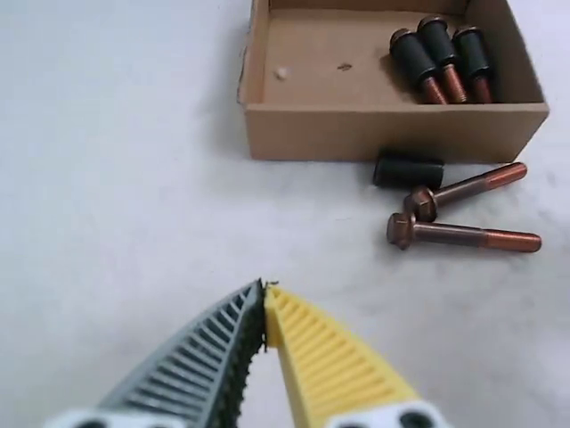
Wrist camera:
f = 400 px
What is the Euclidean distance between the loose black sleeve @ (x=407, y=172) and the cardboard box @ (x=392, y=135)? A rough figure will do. 3 cm
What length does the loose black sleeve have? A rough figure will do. 5 cm
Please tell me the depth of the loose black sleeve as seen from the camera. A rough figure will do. 29 cm
